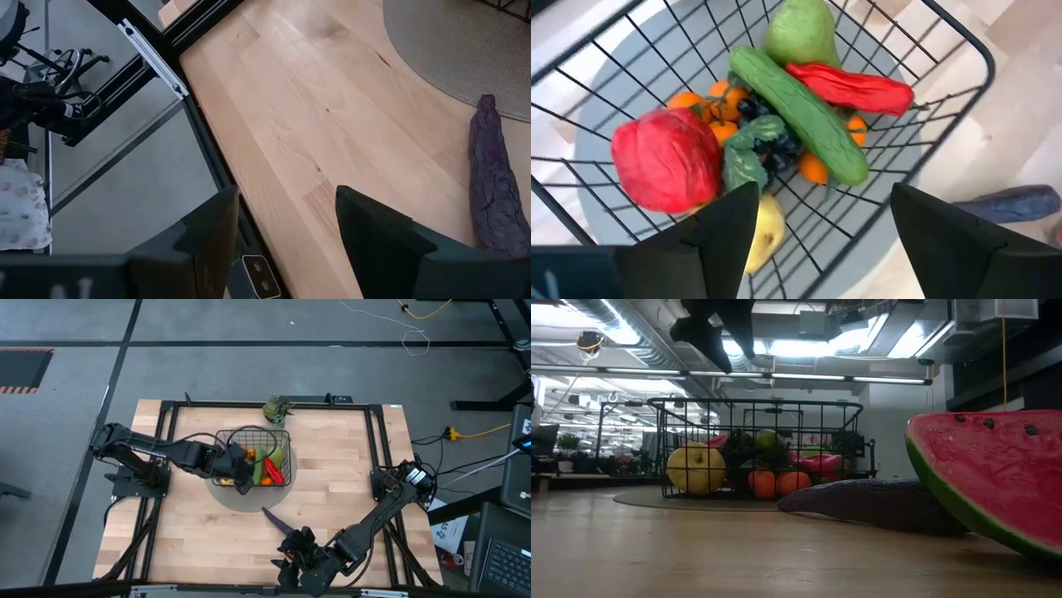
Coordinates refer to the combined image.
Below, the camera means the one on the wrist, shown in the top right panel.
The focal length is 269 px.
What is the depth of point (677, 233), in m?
0.065
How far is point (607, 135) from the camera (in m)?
0.278
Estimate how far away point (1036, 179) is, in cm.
31.8
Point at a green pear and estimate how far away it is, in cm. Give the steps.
Location: (798, 31)
Opposite edges: (765, 33), (833, 33)
Apparent size = 833 - 765 = 68 px
Physical size ~ 6.7 cm
Distance from the camera = focal length * physical size / apparent size = 269 * 6.7 / 68 = 26.5 cm
